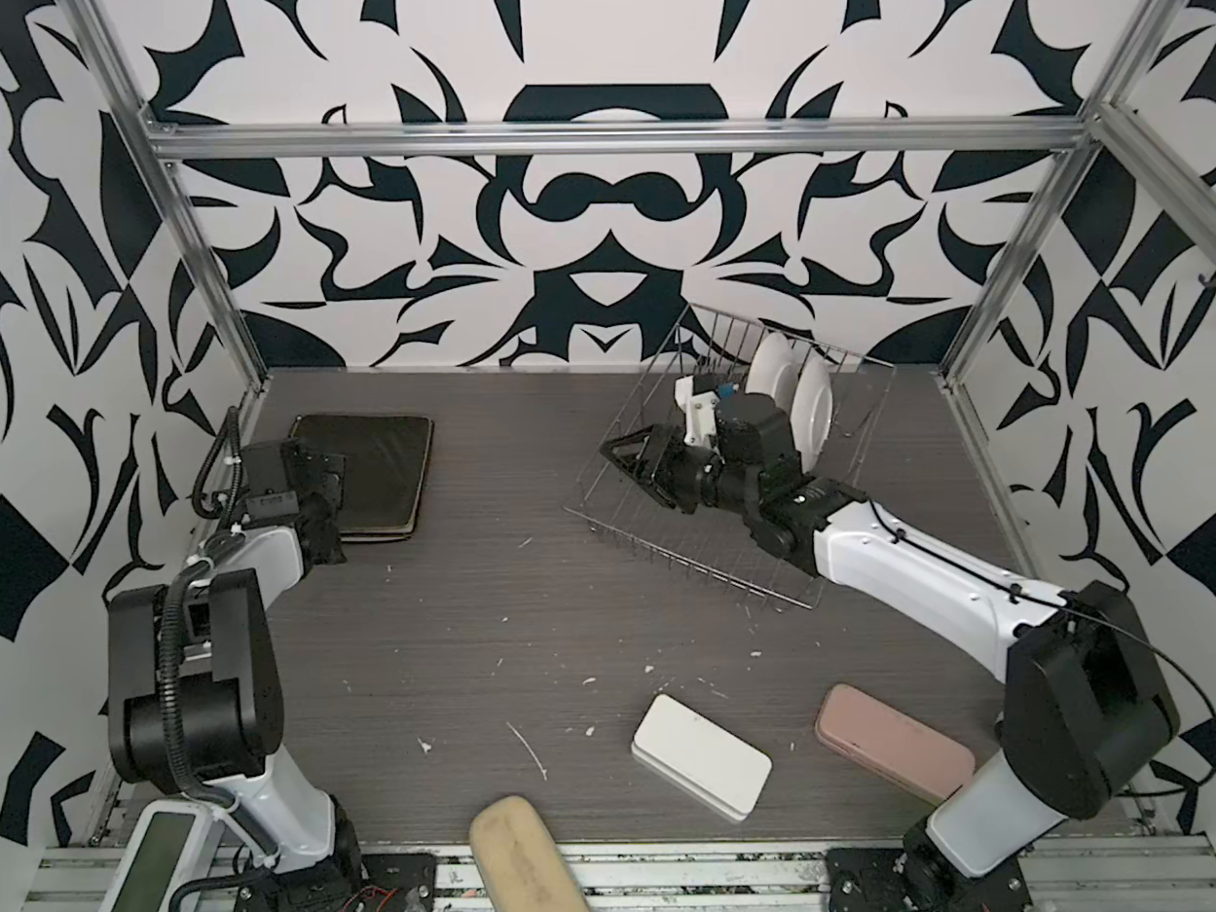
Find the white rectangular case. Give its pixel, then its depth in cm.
(714, 767), 79.2 cm
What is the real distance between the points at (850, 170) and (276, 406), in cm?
95.7
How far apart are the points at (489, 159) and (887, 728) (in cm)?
87.1
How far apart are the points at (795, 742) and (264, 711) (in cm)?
60.7
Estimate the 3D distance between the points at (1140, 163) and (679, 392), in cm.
59.7
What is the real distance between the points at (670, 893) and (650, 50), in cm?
95.4
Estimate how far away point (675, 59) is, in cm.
90.3
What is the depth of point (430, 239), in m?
1.102
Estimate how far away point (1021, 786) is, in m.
0.503
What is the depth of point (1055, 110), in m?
0.950
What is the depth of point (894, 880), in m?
0.755
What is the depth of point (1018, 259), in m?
1.103
